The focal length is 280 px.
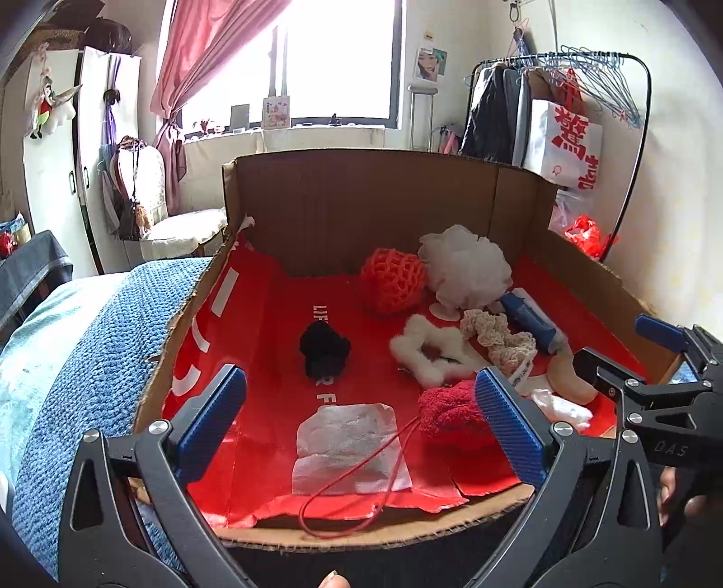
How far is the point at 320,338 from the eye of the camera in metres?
0.19

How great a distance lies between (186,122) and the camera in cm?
144.5

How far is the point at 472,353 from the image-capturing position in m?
0.21

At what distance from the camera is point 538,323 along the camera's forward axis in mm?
216

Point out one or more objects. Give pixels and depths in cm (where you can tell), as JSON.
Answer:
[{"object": "white wardrobe", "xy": [54, 172]}, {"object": "orange net pouch", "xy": [393, 280]}, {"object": "cardboard box", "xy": [361, 199], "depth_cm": 26.9}, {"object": "black pom", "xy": [323, 351], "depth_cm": 18.7}, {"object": "white gauze sachet", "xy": [348, 441], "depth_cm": 13.4}]

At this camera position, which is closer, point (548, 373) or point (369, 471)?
point (369, 471)

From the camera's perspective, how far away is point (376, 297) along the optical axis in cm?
22.7

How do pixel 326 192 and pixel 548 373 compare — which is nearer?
pixel 548 373

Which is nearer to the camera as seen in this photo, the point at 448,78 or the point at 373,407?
the point at 373,407

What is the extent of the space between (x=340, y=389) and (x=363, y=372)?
0.88 inches

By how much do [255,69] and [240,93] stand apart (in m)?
0.20

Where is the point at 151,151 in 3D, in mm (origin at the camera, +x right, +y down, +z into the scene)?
(-1339, -889, 1261)

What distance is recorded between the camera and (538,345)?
8.33 inches

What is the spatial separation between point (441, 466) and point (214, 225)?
162.6cm

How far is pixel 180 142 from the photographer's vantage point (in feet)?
4.70

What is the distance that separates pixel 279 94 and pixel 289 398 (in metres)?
1.95

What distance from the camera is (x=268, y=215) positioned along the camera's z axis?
0.27 meters

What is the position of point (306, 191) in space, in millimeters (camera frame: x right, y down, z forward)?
(-52, -96, 259)
